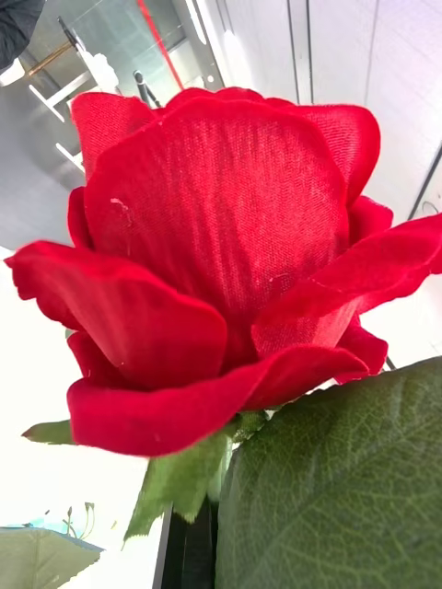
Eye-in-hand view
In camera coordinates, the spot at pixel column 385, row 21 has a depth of 266.5 cm.
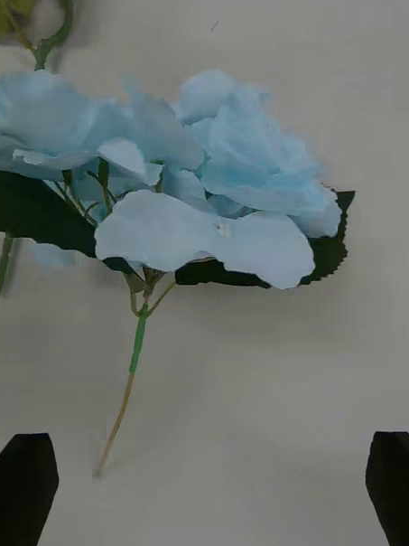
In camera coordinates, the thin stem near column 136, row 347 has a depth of 25.3 cm.
